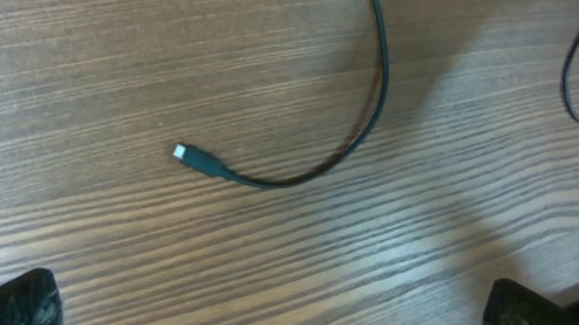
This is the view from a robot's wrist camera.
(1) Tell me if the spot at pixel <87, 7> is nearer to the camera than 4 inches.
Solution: nope
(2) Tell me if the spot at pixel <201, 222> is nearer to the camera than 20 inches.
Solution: yep
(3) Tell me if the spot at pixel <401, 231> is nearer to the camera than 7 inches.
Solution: nope
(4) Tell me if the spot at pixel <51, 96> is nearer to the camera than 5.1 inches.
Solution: nope
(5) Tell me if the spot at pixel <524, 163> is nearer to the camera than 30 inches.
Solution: yep
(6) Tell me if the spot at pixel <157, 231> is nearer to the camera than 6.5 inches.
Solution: nope
